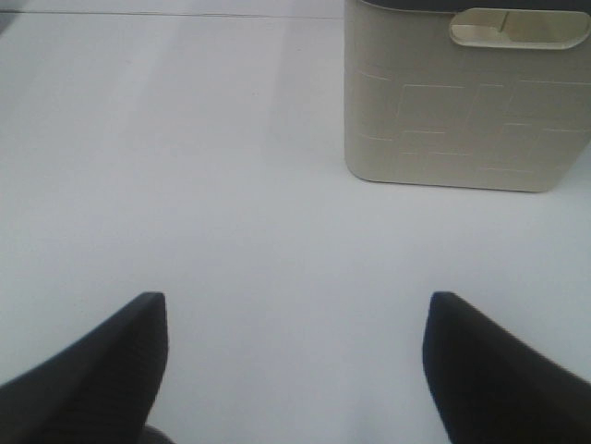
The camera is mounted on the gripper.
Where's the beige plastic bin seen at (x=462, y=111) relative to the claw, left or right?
right
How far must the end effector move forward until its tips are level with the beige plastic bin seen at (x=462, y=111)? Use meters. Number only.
0.289
